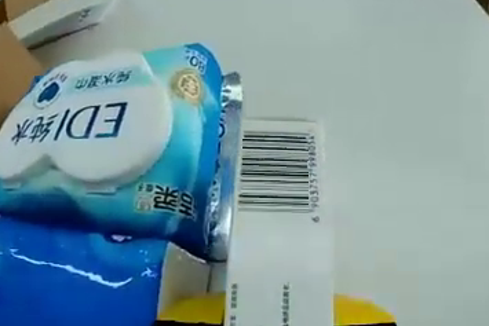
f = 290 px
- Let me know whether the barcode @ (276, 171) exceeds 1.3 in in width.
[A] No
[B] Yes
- [A]
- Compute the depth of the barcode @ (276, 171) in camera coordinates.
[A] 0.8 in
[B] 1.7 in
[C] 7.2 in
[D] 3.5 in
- [D]
